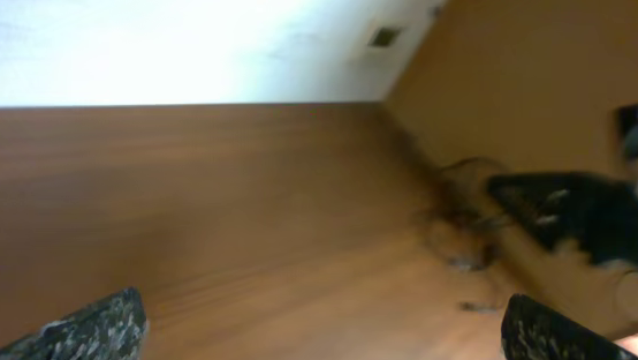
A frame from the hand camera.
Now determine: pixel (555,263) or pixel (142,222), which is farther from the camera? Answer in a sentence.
From the camera's viewpoint, the farther of pixel (555,263) and pixel (142,222) is pixel (555,263).
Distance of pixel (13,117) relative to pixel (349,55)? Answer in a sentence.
In the real scene, pixel (349,55) and pixel (13,117) are separated by 692 millimetres, point to point.
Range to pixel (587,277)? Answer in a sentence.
The range from the camera to pixel (587,277) is 817 millimetres.
